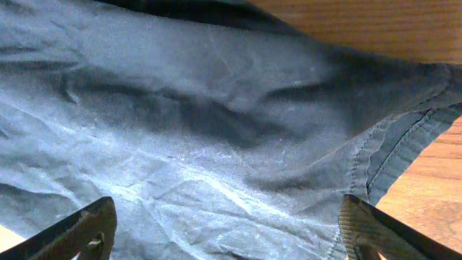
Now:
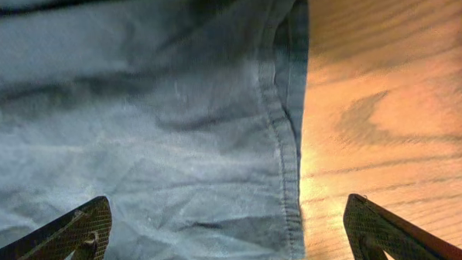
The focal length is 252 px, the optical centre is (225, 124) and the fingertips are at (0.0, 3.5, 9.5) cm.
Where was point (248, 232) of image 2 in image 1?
out of view
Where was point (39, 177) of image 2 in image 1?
[91, 159]
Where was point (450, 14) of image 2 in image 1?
out of view
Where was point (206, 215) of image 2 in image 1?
[242, 248]
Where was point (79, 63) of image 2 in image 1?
[174, 76]
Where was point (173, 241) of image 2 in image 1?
[202, 259]
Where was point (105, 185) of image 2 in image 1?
[153, 189]
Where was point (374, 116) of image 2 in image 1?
[460, 224]
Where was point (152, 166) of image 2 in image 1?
[207, 189]
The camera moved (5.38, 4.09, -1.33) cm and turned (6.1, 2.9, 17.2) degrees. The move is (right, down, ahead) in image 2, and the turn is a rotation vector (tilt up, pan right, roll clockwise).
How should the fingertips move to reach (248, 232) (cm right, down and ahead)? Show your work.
In image 1: out of view, so can't triangulate
Estimated depth ≈ 21.1 cm
Right of the camera = (x − centre x) × depth / focal length = (248 − 225) × 21.1 / 252 = 1.9 cm
Down from the camera = (y − centre y) × depth / focal length = (232 − 124) × 21.1 / 252 = 9.0 cm
Offset = (right, down, depth) − fingertips = (1.9, 9.0, 21.1) − (0.0, 3.5, 9.5) = (1.9, 5.5, 11.6) cm
Between the fingers? no
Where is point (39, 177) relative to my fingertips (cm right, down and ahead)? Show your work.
In image 1: (91, 159)
Lens distortion: small
Without the rotation = (91, 159) rotated by (-6.1, -2.9, -17.2) degrees = (92, 231)
Disparity in y = 231 − 177 = 54 px
Pixels from centre = 231 − 124 = 107 px
Depth = (focal length × move down − pixels from centre × move ahead) / disparity = (252 × 4.09 − 107 × (-1.33)) / 54 = (1030.68 − (-142.31)) / 54 = 1172.99 / 54 = 21.7 cm
Right of the camera ≈ -16.2 cm
Down from the camera ≈ 4.7 cm
Offset = (right, down, depth) − fingertips = (-16.2, 4.7, 21.7) − (0.0, 3.5, 9.5) = (-16.2, 1.2, 12.2) cm
Between the fingers? no
